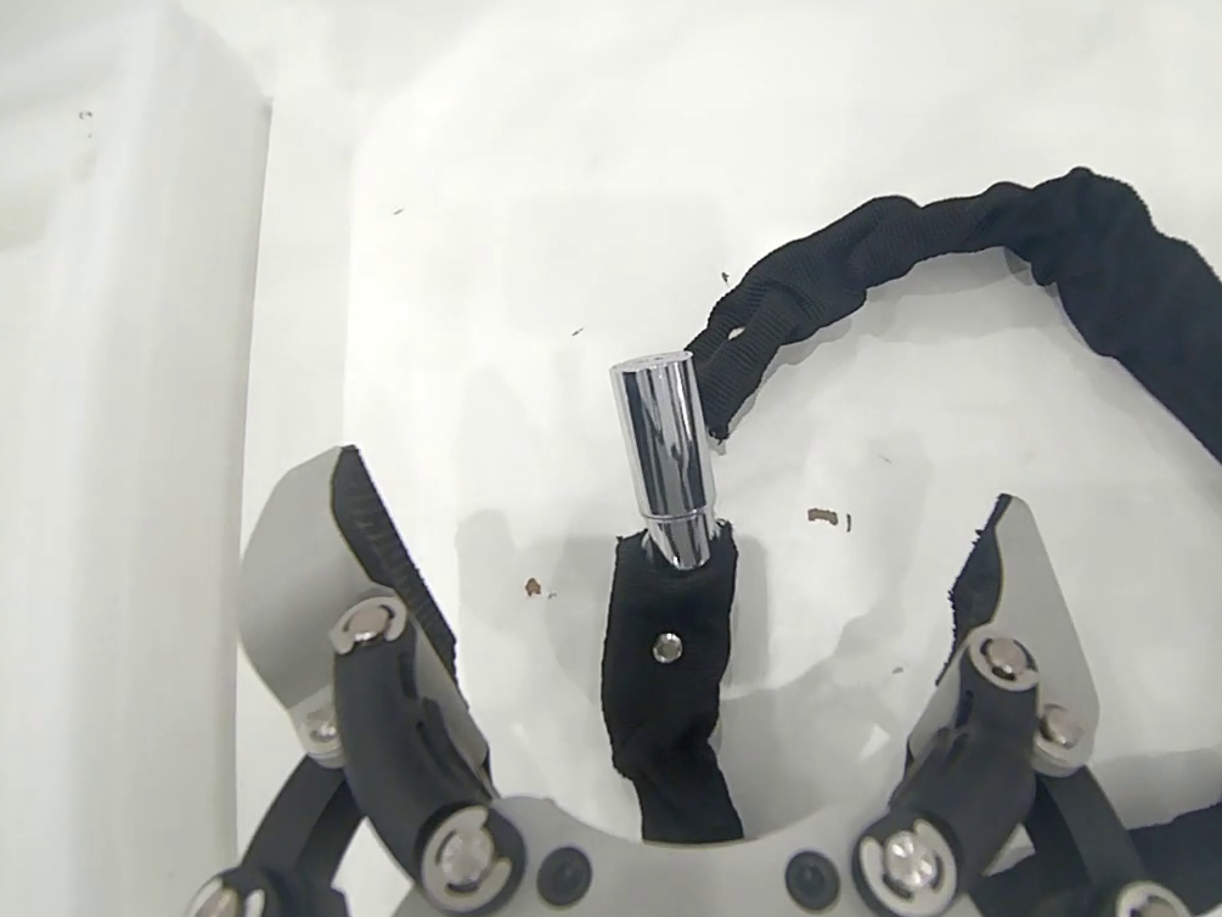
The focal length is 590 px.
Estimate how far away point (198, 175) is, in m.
0.170
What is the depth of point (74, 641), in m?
0.127
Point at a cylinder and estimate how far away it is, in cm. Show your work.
Position in the image: (658, 393)
Edge pixels: (650, 357), (688, 569)
Apparent size = √((688 - 650)² + (569 - 357)²) = 215 px
Real size ≈ 4.6 cm
Distance from the camera = focal length · real size / apparent size = 590 · 4.6 / 215 = 12.6 cm
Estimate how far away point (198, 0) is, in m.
0.221
